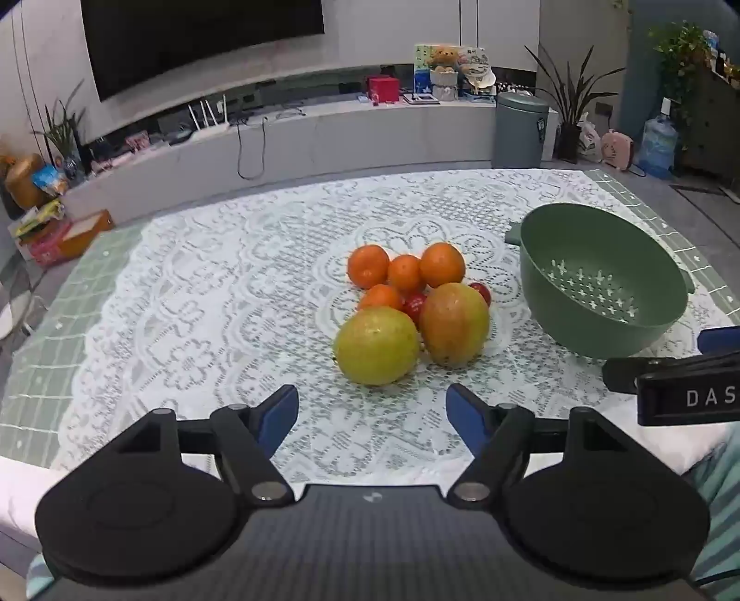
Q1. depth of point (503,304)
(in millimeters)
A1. Approximately 349mm

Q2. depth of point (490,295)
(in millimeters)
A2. Approximately 359mm

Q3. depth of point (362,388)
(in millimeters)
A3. Approximately 292mm

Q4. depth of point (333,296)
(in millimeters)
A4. Approximately 373mm

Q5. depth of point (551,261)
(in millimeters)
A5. Approximately 372mm

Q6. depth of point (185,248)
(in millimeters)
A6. Approximately 472mm

